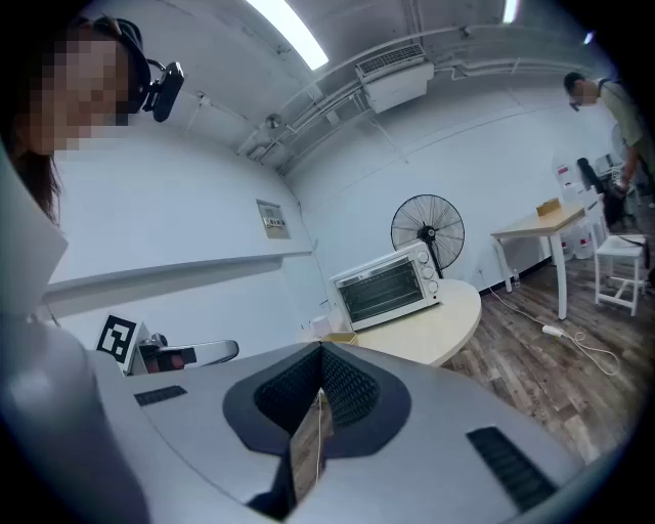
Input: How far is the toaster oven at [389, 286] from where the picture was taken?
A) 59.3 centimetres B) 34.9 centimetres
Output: A
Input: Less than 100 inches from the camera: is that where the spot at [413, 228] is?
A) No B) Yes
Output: B
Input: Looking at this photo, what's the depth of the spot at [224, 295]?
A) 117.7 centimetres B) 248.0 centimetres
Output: A
